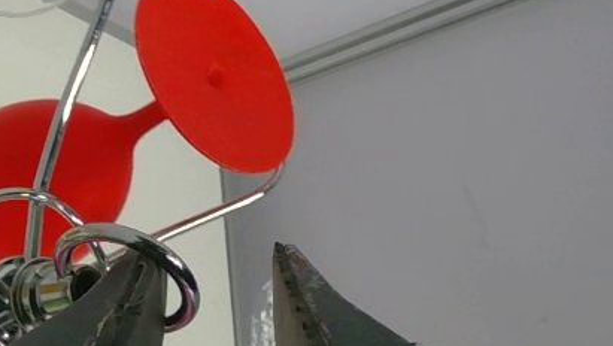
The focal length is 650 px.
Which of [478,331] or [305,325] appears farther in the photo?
[478,331]

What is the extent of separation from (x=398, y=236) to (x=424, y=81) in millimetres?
194

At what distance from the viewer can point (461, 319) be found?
722 millimetres

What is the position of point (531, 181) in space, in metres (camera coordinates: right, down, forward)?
(0.239, 0.009, 0.728)

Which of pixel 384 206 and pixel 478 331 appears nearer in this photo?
pixel 478 331

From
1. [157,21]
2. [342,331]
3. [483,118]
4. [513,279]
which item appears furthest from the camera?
[483,118]

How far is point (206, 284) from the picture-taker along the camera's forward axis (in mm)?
767

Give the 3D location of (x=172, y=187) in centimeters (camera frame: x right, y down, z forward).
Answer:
(-16.2, 1.7, 76.3)

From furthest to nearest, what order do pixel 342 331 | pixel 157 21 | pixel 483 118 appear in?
pixel 483 118
pixel 157 21
pixel 342 331

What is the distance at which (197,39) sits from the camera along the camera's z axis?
223mm

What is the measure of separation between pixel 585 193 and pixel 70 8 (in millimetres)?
579

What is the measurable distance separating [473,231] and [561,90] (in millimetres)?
180

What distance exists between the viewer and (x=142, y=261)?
0.124 m

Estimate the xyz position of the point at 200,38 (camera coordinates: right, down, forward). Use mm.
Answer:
(-38, -47, 225)

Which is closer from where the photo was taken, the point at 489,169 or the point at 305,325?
the point at 305,325

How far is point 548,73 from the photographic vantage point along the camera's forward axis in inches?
29.59

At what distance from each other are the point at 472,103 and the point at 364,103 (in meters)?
0.135

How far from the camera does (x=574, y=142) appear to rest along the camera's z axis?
0.719 meters

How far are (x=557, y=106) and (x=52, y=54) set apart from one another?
1.775 feet

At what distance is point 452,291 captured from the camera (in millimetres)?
734

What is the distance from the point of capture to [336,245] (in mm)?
813

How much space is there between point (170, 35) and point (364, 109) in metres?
0.645

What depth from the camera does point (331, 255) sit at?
2.665ft
